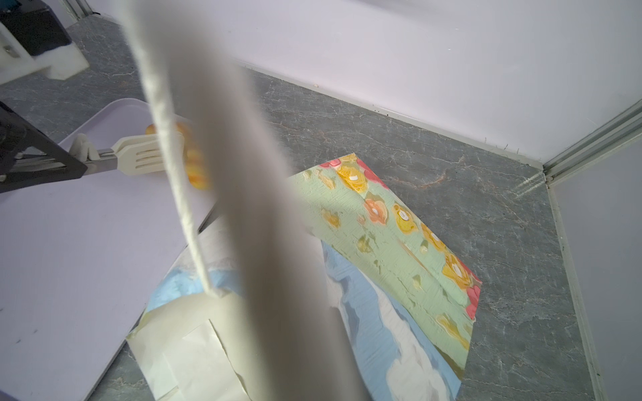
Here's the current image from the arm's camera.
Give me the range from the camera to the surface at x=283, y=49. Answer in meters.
0.500 meters.
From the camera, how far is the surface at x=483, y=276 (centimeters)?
35.7 centimeters.
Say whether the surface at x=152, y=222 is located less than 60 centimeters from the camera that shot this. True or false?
True.
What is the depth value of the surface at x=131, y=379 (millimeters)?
250 millimeters.
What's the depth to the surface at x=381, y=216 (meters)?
0.377 meters.
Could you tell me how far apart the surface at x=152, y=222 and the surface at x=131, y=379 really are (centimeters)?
17.6 centimeters.
